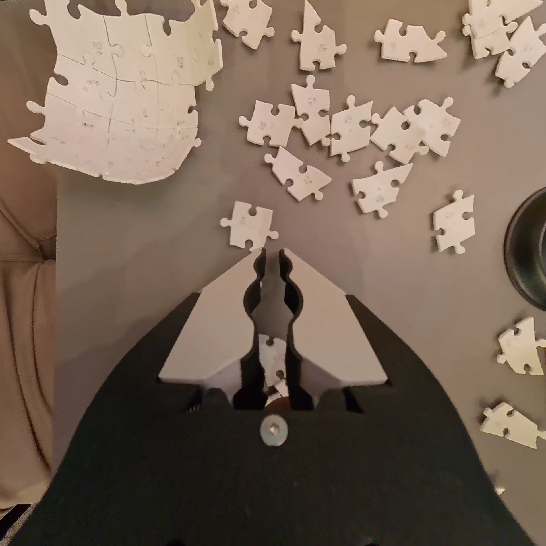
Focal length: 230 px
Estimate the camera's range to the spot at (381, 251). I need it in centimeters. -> about 15.8 cm
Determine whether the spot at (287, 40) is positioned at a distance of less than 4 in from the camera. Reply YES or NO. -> NO
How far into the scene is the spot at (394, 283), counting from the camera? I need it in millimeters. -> about 159 mm
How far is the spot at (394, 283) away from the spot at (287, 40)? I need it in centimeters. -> about 17.9 cm
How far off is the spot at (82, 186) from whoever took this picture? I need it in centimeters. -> about 15.4 cm
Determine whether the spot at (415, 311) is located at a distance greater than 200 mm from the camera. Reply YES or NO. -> NO
